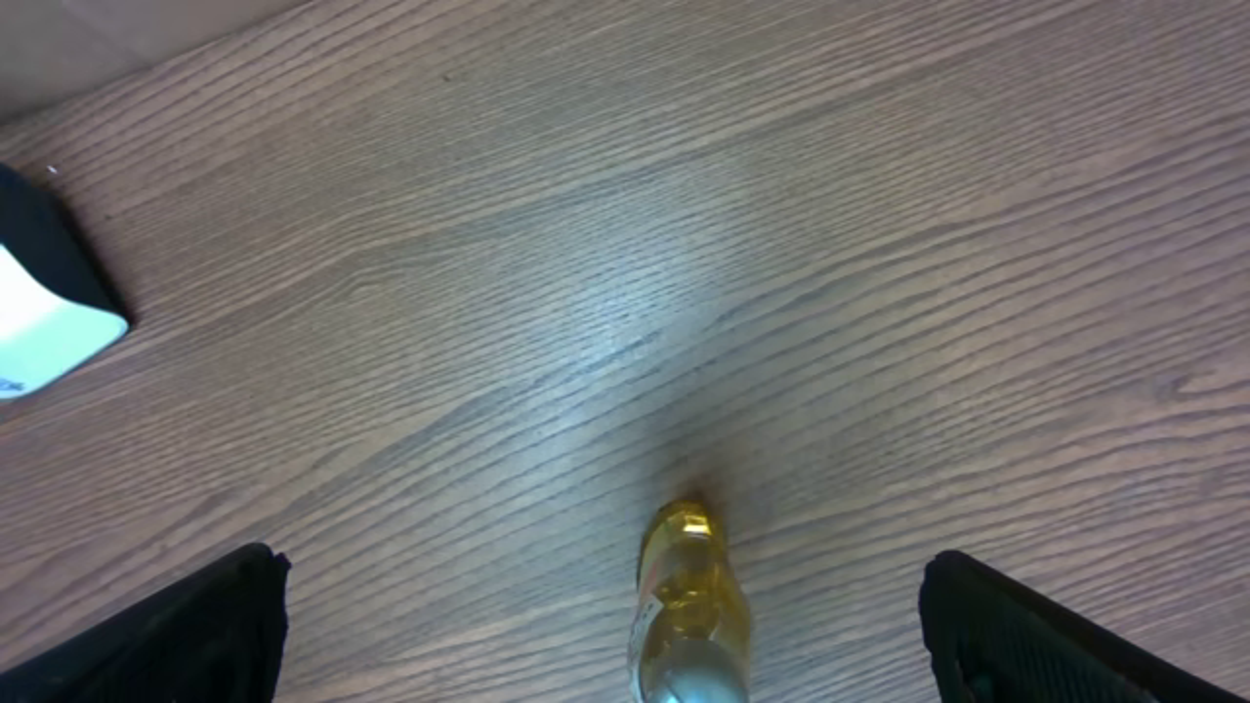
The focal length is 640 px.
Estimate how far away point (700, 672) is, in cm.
18.0
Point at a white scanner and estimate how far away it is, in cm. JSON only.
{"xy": [40, 321], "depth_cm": 32.1}
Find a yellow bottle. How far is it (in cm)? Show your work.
Position in the image: (688, 606)
Edges: (639, 600), (745, 600)
Size in the image = 745 − 639 = 106 px
Actual size ≈ 3.7 cm
Depth = focal length × actual size ÷ size in the image = 640 × 3.7 ÷ 106 = 22.3 cm
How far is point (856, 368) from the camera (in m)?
0.338
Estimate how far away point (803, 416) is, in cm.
33.9
